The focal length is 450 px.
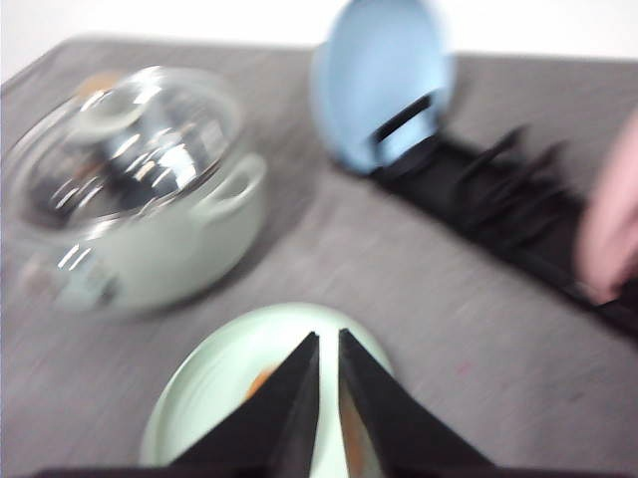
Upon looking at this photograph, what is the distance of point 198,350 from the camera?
0.412 m

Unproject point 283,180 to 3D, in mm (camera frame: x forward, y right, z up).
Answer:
(593, -58, 75)

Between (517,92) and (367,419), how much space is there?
68.0cm

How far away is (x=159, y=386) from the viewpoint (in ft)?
1.380

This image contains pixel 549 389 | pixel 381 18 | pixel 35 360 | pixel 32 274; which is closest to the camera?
pixel 549 389

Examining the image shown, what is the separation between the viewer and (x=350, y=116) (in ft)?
1.738

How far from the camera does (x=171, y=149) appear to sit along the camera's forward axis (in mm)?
543

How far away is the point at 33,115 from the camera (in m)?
0.789

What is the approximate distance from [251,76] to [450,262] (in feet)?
1.653

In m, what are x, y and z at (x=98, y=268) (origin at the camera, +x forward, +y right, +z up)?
(0.391, -0.198, -0.027)

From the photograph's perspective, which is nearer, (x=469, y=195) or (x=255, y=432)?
(x=255, y=432)

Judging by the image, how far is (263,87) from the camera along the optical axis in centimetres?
75.3

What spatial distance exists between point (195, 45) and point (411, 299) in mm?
701

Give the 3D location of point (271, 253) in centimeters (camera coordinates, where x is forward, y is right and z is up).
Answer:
(51.2, -6.4, -1.8)

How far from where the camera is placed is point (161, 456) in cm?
36.4

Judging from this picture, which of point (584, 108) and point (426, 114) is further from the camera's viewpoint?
point (584, 108)

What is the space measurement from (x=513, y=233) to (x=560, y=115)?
9.89 inches

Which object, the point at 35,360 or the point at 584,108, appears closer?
the point at 35,360

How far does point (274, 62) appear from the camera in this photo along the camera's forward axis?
802mm

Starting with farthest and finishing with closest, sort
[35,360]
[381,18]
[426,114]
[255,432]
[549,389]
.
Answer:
[426,114] → [381,18] → [35,360] → [549,389] → [255,432]

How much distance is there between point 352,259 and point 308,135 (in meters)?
0.239

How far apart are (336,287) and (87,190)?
0.306m

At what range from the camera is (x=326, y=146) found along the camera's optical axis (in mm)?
630
